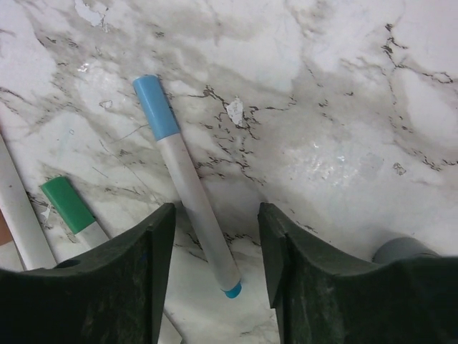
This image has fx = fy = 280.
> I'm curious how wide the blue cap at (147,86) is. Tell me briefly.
That'd be about 1.2 centimeters.
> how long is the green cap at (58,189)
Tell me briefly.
Maybe 3.0 centimeters.
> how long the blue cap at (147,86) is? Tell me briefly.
3.0 centimeters.
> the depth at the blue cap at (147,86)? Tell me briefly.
Around 13.4 centimeters.
